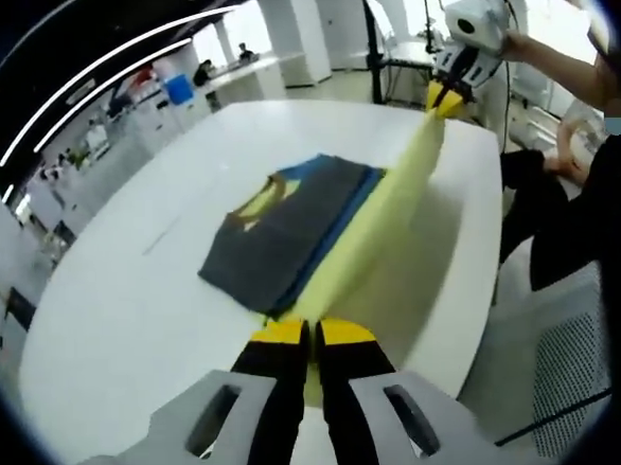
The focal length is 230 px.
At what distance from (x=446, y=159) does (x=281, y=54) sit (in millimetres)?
4622

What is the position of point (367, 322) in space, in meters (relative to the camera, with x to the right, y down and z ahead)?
(0.065, 0.104, 0.239)

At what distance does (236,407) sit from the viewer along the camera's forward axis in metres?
0.047

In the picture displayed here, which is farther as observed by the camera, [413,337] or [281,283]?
[281,283]

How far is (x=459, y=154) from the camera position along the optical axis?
0.386m

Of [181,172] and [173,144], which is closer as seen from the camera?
[181,172]

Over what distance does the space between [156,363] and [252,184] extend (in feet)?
1.273

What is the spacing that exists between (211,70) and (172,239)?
459.7cm

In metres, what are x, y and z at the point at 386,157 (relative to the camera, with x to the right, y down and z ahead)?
(0.155, -0.152, 0.423)

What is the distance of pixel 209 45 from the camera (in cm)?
395.0

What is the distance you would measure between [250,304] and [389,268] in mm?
185

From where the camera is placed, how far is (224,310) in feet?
0.928

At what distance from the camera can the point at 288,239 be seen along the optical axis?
33.3 centimetres

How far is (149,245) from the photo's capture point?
41.2 centimetres

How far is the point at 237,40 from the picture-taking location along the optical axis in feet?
12.706

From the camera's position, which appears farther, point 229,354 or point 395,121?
point 395,121

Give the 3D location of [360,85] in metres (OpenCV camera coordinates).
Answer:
(0.854, -2.477, 3.155)

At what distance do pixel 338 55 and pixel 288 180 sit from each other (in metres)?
4.981

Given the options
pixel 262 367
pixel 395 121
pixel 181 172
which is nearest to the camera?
pixel 262 367

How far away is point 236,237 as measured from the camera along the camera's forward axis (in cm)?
36.1

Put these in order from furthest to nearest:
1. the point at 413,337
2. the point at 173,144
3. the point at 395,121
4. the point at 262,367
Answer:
the point at 173,144
the point at 395,121
the point at 413,337
the point at 262,367

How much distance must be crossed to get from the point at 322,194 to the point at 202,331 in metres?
0.289

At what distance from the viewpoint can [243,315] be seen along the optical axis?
27.4 cm
